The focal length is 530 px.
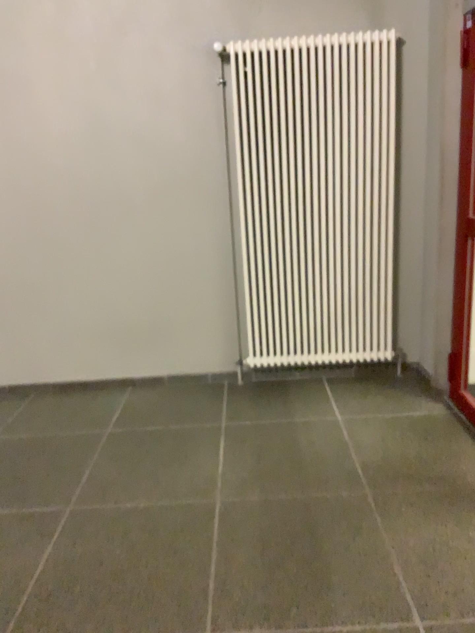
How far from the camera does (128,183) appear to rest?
339cm

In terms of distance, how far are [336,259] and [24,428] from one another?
2.18 metres

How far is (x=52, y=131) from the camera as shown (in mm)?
3320

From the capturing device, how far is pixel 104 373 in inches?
147

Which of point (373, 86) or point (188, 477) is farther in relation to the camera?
point (373, 86)

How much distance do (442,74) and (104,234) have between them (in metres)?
2.21

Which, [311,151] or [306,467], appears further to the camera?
[311,151]

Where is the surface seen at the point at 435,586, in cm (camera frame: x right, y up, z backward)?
(68, -95, -183)

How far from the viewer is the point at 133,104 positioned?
3.26 meters

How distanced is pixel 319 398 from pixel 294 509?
1.16 metres

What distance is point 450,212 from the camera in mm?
2859

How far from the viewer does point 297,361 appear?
3.61m

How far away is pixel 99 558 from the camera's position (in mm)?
2066

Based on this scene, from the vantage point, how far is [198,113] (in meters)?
3.28

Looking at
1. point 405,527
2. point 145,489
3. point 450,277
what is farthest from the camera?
point 450,277

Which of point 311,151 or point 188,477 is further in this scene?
point 311,151

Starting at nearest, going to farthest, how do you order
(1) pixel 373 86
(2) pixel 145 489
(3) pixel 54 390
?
1. (2) pixel 145 489
2. (1) pixel 373 86
3. (3) pixel 54 390

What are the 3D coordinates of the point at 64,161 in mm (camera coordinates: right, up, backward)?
(-1088, 941, -3367)

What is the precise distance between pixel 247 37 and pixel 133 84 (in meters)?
0.74

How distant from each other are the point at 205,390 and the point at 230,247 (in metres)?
0.98

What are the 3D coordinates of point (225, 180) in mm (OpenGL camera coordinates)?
(-72, 821, -3389)

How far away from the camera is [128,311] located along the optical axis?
3.62 meters

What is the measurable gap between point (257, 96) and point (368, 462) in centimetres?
215
